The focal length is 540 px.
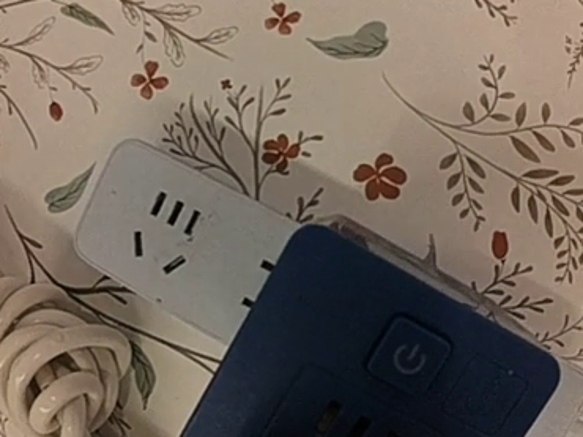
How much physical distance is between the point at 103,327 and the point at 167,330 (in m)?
0.028

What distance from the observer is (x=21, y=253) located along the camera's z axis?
20.0cm

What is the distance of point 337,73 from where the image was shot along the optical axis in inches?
7.30

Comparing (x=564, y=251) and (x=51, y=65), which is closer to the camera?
(x=564, y=251)

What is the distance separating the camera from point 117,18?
0.645 feet

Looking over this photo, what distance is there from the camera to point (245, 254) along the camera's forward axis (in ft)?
0.525

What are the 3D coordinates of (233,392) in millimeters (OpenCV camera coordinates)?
(-11, 33, 99)

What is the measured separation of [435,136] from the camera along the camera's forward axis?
0.181 m

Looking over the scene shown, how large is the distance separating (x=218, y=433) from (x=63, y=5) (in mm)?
184

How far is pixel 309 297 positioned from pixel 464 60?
0.405 ft

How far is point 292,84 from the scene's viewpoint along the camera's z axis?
18.7 centimetres

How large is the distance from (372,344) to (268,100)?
0.381 ft

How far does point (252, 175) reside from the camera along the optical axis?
18.9cm

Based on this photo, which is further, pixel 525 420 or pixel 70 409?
pixel 70 409

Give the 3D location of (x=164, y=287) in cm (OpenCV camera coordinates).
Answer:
(-4.0, 2.2, 16.4)

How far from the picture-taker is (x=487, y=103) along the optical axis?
17.9 cm

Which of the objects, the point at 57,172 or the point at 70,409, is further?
the point at 57,172

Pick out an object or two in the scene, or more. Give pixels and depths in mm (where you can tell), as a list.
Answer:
- coiled white cord (55, 412)
- dark blue cube adapter (378, 412): 94 mm
- white power strip (166, 223): 164 mm
